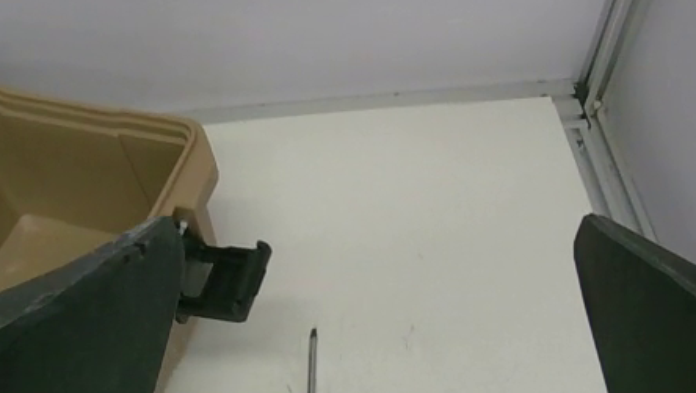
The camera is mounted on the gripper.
Prompt: Along the viewing direction, how far away is the point at column 630, row 176 (millimetres)? Leave out the unit.
Response: 682

Prompt: need distance the point at column 39, row 255 to the point at column 118, row 104
[millimetres] Leave out the unit.
Response: 176

Prompt: what is distance of the point at column 118, row 104 to the camera
[millimetres] Leave out the unit.
Response: 713

Prompt: How far back from the lens is the point at column 286, row 46 (millimetres)? Leave out the unit.
Response: 664

